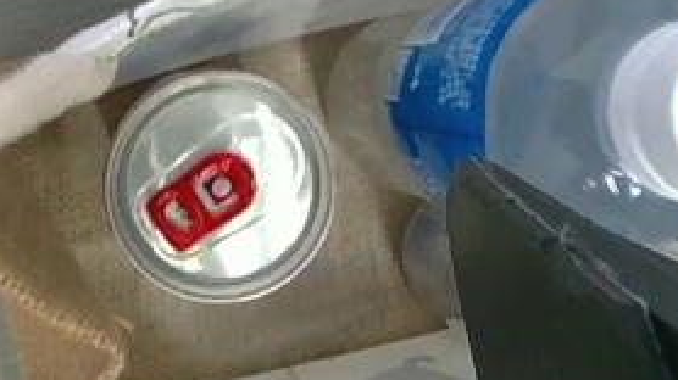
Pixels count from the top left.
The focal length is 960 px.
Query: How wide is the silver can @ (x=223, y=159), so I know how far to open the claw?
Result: Side to side, the width of the silver can @ (x=223, y=159) is about 5.1 centimeters.
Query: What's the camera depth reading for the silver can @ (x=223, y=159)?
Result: The silver can @ (x=223, y=159) appears at a camera distance of 21.2 centimeters.
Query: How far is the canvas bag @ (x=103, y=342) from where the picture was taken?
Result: The camera depth at the canvas bag @ (x=103, y=342) is 19.2 centimeters.
